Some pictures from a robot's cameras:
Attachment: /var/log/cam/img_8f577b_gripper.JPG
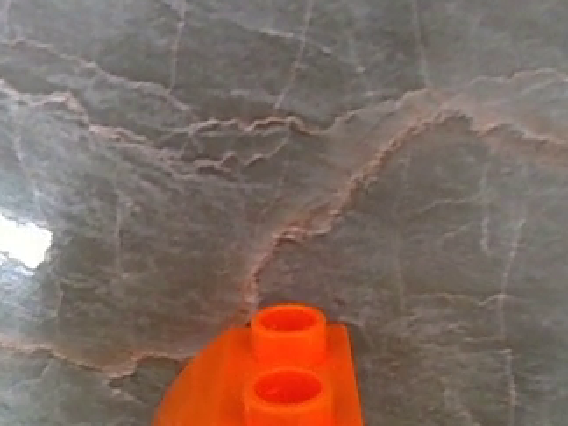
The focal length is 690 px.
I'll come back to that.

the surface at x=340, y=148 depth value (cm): 8.7
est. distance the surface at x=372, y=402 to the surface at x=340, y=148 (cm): 3.7
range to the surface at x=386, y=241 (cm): 9.0
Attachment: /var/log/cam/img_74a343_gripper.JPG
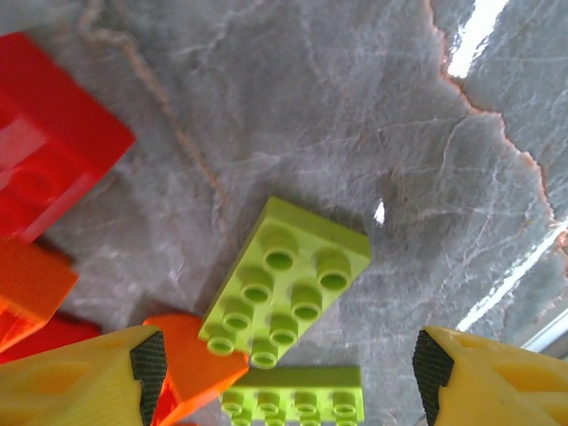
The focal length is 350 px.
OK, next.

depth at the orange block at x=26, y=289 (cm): 10.0
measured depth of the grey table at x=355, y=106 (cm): 7.7
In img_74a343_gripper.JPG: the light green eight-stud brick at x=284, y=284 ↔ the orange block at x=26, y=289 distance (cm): 7.5
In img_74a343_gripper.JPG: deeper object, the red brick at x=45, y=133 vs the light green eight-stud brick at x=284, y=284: light green eight-stud brick
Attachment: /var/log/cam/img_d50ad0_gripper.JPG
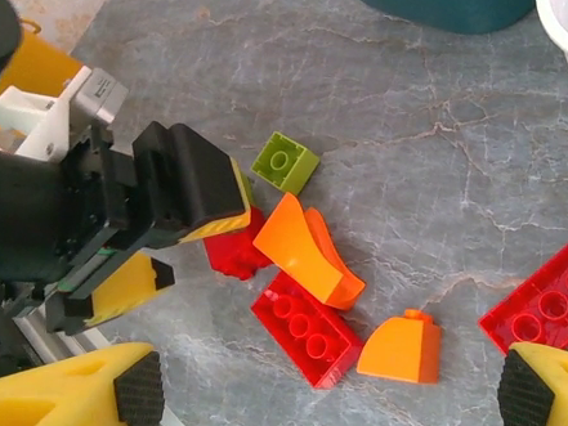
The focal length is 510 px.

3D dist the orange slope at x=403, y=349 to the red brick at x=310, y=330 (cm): 5.9
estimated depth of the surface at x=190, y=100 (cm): 43.2
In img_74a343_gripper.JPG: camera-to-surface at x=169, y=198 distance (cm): 9.8
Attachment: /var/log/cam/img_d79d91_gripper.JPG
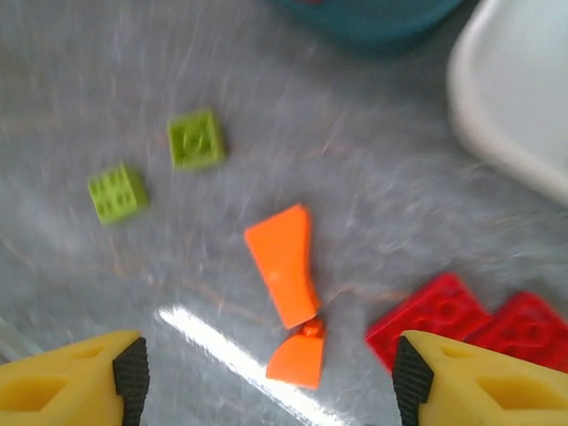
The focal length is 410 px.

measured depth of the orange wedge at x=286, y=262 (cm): 24.7
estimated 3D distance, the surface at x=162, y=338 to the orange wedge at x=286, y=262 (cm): 11.6
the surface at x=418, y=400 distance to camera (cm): 8.3
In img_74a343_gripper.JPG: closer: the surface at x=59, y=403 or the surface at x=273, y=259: surface at x=59, y=403
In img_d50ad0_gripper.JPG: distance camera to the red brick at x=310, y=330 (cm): 28.2
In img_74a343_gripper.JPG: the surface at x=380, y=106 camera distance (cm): 7.7
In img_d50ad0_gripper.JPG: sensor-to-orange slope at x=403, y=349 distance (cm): 24.0
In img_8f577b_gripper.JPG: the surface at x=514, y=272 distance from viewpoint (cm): 9.1
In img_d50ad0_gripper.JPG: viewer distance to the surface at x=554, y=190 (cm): 25.2
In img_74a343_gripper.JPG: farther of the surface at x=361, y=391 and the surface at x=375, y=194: surface at x=361, y=391
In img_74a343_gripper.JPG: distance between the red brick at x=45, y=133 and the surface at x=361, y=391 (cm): 13.8
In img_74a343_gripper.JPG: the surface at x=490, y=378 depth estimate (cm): 6.3
